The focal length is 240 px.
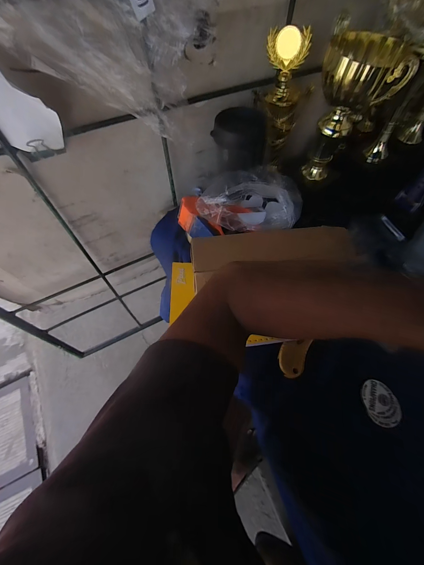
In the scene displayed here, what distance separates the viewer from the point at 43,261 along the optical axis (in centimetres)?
48.9

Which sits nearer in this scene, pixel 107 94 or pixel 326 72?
pixel 107 94

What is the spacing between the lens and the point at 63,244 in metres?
0.48

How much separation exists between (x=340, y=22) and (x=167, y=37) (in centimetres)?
23.3

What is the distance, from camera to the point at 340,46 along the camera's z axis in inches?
12.32

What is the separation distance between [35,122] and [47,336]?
53.5cm

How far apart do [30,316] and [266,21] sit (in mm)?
1685

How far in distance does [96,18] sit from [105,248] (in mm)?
372

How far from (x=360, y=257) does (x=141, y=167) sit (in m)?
0.45

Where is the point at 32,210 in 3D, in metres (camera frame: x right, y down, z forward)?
(-0.302, -0.122, 0.399)

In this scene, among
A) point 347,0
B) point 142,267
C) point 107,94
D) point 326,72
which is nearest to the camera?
point 107,94

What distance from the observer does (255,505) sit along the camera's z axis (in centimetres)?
95.0

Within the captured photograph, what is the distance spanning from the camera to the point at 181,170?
0.46 meters

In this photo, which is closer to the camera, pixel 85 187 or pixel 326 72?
pixel 326 72

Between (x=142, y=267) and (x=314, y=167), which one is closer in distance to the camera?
(x=314, y=167)

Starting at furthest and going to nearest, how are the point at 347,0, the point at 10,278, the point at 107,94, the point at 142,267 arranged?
1. the point at 142,267
2. the point at 10,278
3. the point at 347,0
4. the point at 107,94

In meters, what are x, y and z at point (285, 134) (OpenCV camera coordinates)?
(0.131, -0.266, 0.425)

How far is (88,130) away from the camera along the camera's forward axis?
34.1 centimetres

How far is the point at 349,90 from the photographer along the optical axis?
29.3 centimetres

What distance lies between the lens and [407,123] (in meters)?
0.46

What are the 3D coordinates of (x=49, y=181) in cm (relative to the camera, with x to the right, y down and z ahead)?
(-25.9, -16.1, 37.7)

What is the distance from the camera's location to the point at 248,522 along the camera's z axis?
929 millimetres

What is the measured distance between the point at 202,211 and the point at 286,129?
23.9 cm
